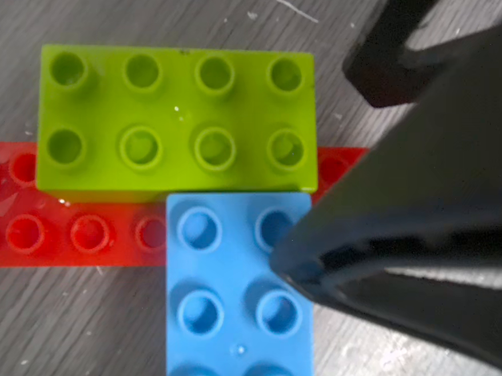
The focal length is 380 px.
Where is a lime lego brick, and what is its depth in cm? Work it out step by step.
Pixel: (176, 118)
Edges: (39, 122), (316, 131)
Apparent span = √((316 − 39)² + (131 − 122)²) = 277 px
Real span ≈ 6.2 cm
Depth = focal length × real span / apparent span = 380 × 6.2 / 277 = 8.5 cm
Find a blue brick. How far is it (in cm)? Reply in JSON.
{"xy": [239, 346], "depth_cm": 8.1}
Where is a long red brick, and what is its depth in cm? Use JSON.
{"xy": [43, 233], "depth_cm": 9.4}
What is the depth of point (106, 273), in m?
0.12
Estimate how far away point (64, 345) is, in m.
0.12
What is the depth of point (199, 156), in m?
0.08
